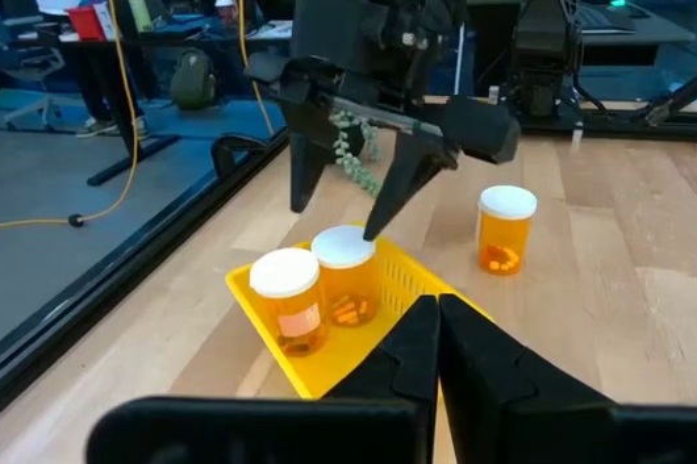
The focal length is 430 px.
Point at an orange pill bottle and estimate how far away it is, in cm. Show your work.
Position in the image: (506, 201)
Opposite edges: (503, 274), (508, 185)
Apparent size = sqrt((508 - 503)^2 + (274 - 185)^2) = 89 px
True size ≈ 7.6 cm
Depth = focal length * true size / apparent size = 430 * 7.6 / 89 = 36.7 cm
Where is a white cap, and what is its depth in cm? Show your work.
Position in the image: (284, 270)
Opposite edges: (250, 272), (318, 272)
Apparent size = 318 - 250 = 68 px
True size ≈ 4.6 cm
Depth = focal length * true size / apparent size = 430 * 4.6 / 68 = 29.1 cm
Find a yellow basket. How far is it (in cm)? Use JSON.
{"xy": [313, 372], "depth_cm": 29.1}
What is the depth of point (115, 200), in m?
2.358
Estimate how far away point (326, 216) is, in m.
0.464
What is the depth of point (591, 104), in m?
0.655
